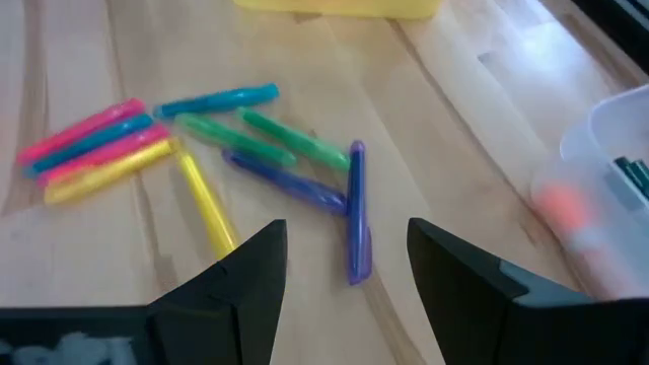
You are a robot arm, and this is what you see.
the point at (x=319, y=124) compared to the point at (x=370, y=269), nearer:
The point at (x=370, y=269)
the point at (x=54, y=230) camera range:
204 millimetres
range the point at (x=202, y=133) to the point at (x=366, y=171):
115 millimetres
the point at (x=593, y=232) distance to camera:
164 millimetres
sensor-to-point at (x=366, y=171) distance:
209 millimetres
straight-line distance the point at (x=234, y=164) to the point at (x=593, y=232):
204 millimetres
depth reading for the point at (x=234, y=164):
216 millimetres
